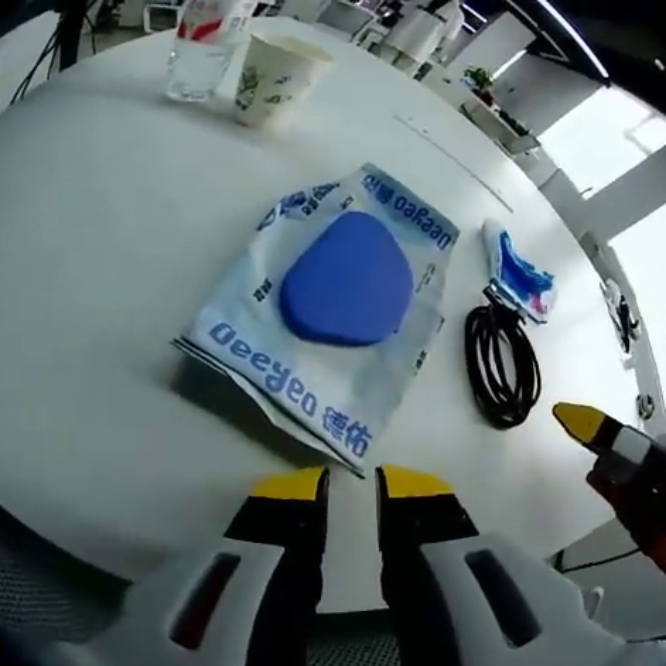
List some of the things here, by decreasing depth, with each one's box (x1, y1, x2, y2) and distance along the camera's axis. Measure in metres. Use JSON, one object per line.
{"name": "blue white plastic packet", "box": [481, 219, 557, 324], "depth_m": 0.330}
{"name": "coiled black cable", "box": [464, 288, 542, 430], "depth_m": 0.216}
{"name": "blue white plastic packet", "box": [174, 164, 460, 472], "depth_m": 0.142}

